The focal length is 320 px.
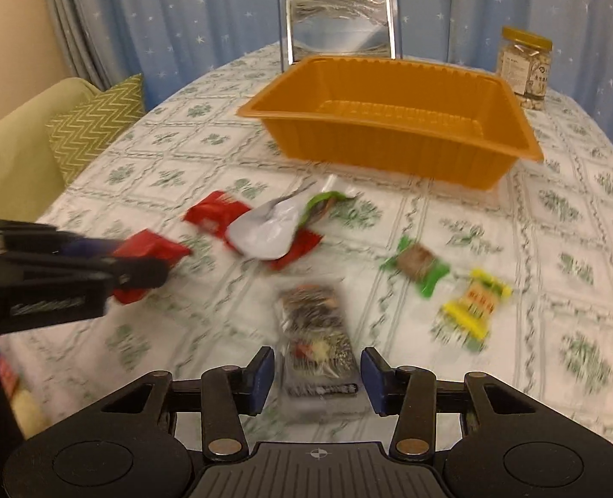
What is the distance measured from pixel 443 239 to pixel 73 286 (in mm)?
232

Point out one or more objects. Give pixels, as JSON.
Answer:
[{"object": "slippery clear-wrapped dark snack bar", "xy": [317, 341]}]

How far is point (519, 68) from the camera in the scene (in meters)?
0.372

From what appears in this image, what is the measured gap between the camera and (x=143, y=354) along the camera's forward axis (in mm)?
182

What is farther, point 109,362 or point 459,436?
point 109,362

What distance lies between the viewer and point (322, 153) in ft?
0.976

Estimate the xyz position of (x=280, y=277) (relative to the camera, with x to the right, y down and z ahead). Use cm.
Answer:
(-1.8, 1.9, 21.5)

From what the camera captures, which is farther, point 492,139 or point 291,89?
point 291,89

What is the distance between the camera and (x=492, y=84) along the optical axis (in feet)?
1.032

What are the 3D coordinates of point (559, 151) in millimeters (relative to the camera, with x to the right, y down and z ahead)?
(327, -138, 308)

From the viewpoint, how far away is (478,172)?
0.244m

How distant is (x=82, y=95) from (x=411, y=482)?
1448 mm

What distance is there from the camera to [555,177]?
0.894 ft

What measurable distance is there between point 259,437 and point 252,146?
0.979ft

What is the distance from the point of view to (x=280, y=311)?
17.0cm

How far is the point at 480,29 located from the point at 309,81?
545mm

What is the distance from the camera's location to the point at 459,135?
0.217 m

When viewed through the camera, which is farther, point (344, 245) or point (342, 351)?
point (344, 245)
